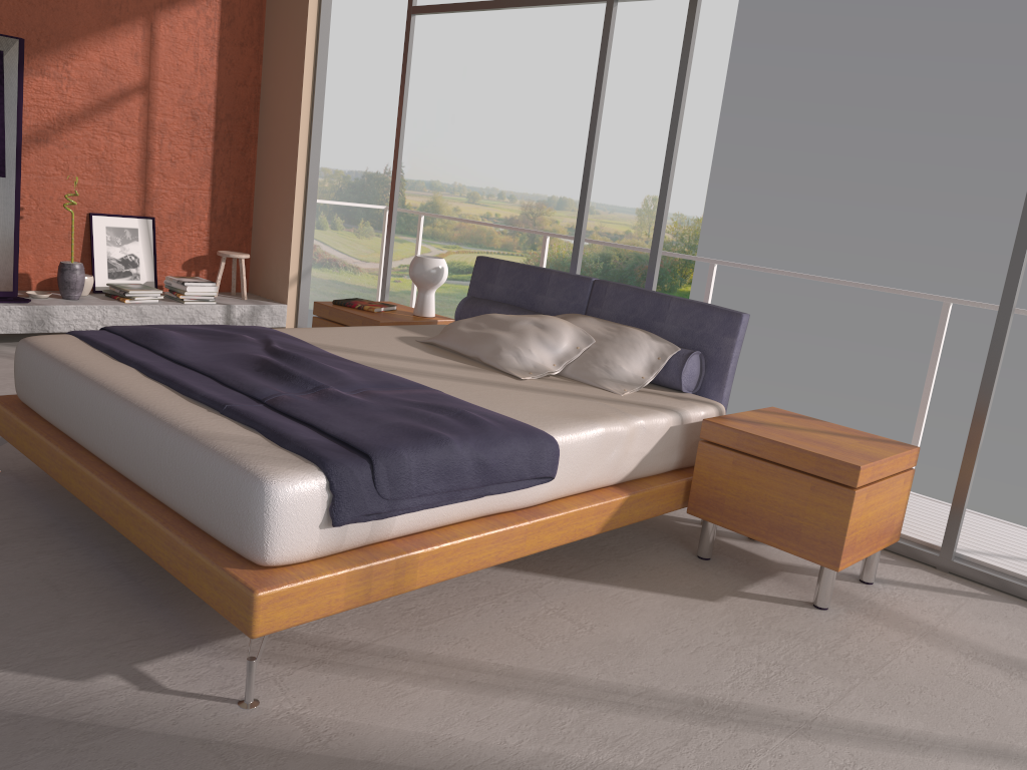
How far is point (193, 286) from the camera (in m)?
6.430
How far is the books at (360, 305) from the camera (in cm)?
518.2
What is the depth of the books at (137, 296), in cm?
620.0
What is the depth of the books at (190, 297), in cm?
644.7
